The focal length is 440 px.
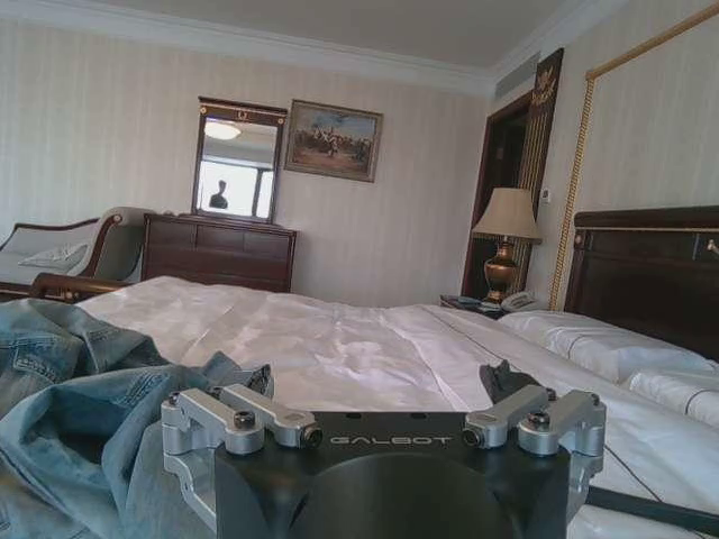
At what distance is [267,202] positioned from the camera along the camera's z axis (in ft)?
12.67

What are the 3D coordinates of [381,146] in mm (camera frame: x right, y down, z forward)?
(242, -1123, 3939)

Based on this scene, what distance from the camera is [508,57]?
359.4cm

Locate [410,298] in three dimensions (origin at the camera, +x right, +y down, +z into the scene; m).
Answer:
(0.523, 0.246, 4.102)

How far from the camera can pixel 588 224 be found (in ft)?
7.39

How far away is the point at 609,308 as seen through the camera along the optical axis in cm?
206.3

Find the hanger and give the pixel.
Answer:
[651, 508]

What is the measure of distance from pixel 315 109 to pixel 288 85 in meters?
0.30

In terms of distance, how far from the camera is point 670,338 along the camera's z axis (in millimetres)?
1705

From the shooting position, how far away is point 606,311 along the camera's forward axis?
2088 mm

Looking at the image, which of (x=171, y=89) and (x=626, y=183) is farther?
(x=171, y=89)

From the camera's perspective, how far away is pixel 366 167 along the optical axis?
12.925 ft

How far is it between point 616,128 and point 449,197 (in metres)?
1.89

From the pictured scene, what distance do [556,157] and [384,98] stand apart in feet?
5.68

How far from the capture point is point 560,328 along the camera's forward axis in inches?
69.37

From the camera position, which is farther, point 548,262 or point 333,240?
point 333,240

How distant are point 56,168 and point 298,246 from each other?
6.920 ft

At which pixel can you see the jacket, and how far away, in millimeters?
[79,381], 456 millimeters

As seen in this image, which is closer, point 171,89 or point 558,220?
point 558,220
